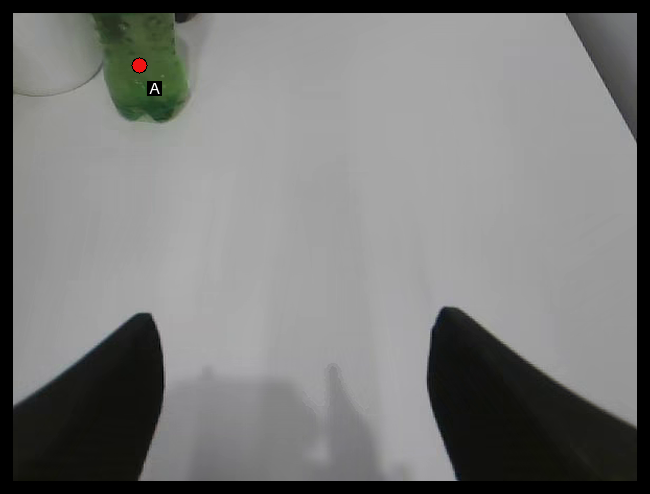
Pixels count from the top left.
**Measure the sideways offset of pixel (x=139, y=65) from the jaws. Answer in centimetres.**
I'd say 9.3 cm to the left.

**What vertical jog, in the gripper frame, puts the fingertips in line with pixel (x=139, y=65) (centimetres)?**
Roughly 4.2 cm up.

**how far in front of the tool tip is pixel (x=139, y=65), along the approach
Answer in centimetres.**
23.5 cm.

